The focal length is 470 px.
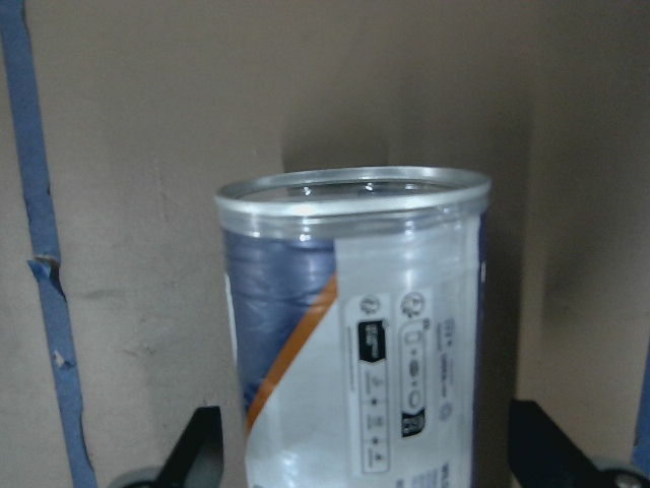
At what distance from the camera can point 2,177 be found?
0.554 feet

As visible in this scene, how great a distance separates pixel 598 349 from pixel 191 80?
0.187 meters

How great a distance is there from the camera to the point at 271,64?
0.162 metres

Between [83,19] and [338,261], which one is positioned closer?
[338,261]

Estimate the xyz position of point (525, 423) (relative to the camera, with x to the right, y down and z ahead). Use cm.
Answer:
(5.5, 5.2, 13.3)

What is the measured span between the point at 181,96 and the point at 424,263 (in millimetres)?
109

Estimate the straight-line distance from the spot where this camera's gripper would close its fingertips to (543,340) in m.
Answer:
0.082

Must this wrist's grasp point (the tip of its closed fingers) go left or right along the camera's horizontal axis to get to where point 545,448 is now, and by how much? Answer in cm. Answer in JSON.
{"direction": "right", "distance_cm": 4.5}

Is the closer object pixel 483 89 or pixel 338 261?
pixel 338 261

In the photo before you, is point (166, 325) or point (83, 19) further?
point (166, 325)

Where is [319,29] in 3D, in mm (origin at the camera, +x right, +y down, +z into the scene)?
(-4, -72, 159)

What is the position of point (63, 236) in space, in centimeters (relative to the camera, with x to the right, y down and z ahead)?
(-10.0, -0.2, 17.4)

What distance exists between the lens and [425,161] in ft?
0.558

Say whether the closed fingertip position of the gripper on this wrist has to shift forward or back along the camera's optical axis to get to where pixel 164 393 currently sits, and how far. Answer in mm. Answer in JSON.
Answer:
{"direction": "forward", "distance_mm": 30}

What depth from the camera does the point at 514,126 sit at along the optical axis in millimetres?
168

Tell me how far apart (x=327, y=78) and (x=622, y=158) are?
111 mm

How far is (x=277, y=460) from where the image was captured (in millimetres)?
122

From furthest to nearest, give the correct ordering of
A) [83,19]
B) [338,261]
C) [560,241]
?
1. [560,241]
2. [83,19]
3. [338,261]

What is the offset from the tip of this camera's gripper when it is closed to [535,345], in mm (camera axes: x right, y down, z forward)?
(71, -18, 28)

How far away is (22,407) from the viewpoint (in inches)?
7.49

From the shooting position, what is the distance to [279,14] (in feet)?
0.518

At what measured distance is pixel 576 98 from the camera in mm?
166

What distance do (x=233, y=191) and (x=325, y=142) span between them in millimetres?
38

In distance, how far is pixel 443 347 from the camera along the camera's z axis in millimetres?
110

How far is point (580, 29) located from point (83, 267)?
0.198 metres

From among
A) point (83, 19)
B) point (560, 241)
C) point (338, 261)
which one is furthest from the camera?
point (560, 241)

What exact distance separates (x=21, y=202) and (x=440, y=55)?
0.522 feet
